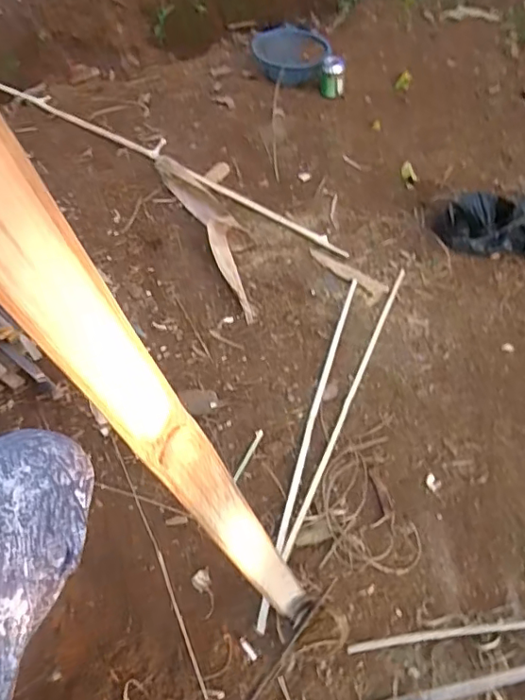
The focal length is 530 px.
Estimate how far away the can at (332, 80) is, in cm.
153.2
